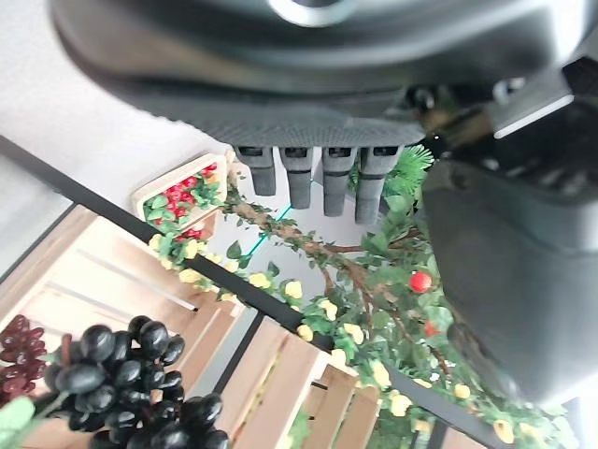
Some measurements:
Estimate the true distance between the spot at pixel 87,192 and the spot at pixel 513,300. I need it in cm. 63.1
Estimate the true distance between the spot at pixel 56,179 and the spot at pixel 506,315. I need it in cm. 67.8
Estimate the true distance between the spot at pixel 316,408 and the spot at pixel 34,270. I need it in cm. 61.2
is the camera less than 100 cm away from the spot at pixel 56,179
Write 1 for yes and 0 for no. 1
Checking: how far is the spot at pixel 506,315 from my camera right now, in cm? 6.9
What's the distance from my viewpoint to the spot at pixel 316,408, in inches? 26.7
